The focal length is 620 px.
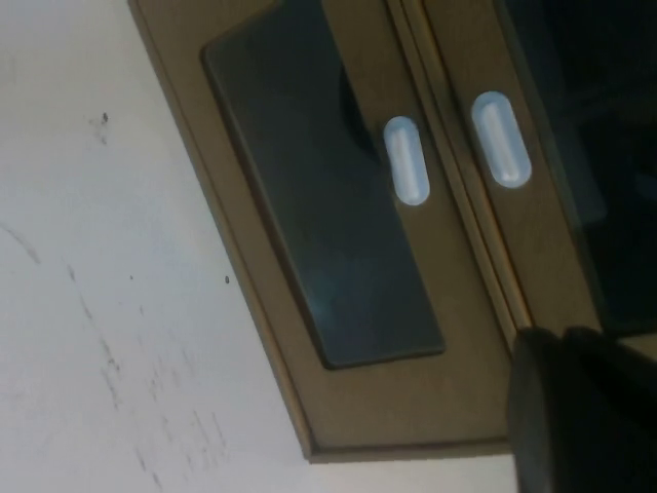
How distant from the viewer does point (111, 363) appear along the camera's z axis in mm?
274

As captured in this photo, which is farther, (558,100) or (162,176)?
(162,176)

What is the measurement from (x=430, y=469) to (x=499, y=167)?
0.975 ft

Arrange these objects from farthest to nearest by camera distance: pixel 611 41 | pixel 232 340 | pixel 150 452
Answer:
pixel 232 340 → pixel 150 452 → pixel 611 41

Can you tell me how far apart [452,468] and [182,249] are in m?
0.31

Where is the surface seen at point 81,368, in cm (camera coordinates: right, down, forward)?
(-10.0, 4.8, 26.2)

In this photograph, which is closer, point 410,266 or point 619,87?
point 619,87

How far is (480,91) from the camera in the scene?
255 mm

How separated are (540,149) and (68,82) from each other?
0.697 ft

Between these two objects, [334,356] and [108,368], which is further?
[334,356]

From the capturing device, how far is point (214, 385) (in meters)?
0.32

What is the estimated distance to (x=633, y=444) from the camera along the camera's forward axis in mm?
74

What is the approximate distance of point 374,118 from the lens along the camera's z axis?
0.28m

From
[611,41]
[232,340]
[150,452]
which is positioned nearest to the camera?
[611,41]

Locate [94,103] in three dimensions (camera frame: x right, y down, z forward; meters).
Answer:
(-0.108, -0.072, 0.300)

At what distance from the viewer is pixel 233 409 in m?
0.33

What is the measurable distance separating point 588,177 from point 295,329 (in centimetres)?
16.7

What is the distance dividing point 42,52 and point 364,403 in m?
0.23

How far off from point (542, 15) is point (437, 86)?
4.7 centimetres

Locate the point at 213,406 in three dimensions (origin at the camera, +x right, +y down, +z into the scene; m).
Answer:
(-0.054, 0.078, 0.316)

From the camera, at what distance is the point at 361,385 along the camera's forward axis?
0.33 m

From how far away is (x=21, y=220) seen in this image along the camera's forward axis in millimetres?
256

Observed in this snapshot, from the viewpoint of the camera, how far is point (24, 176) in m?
0.26
